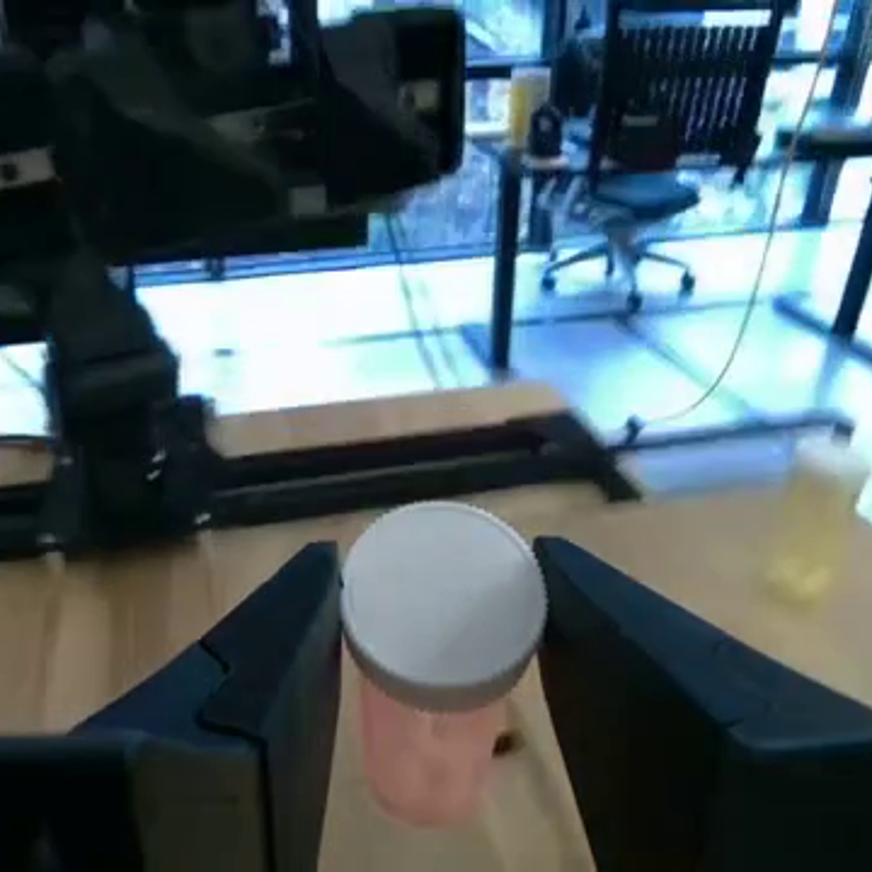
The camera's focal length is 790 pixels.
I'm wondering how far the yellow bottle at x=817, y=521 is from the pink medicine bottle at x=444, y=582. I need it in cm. approximately 24.8 centimetres
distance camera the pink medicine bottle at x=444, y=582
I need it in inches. approximately 3.8 inches
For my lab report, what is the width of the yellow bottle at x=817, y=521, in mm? approximately 26 millimetres
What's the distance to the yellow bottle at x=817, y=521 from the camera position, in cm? approximately 28.9 centimetres
